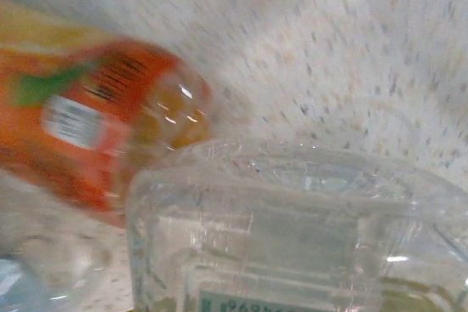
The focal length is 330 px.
Input: Suppose the orange juice bottle at (96,104) gets flicked horizontally so it crosses the whole picture before leaving. Does it go left or right?
Output: right
Input: If something struck the orange juice bottle at (96,104) on its left as seen in the photo, would the orange juice bottle at (96,104) move toward the edge or the middle of the frame?
Output: the middle
